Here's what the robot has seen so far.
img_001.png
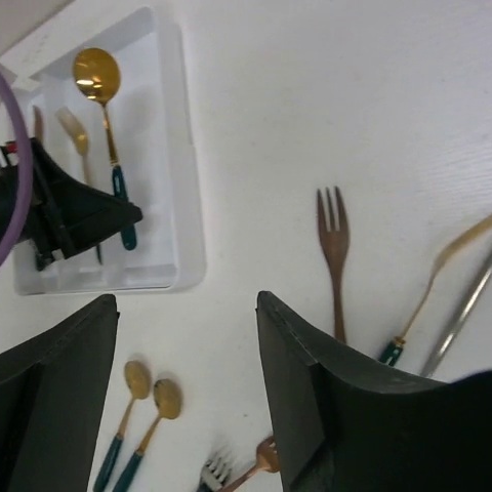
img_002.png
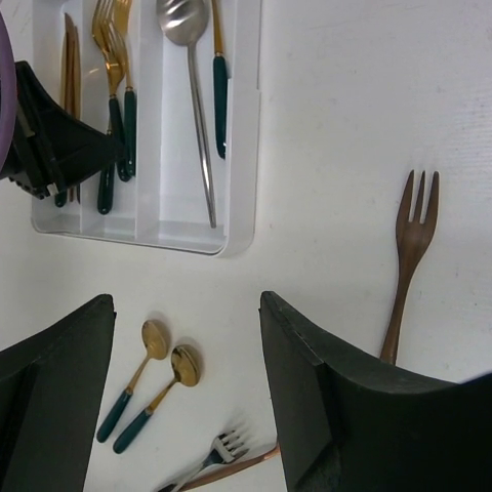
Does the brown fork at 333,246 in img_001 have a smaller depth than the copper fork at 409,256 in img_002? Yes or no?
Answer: no
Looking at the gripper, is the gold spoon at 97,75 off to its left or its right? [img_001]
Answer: left
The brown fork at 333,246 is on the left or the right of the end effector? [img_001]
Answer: right
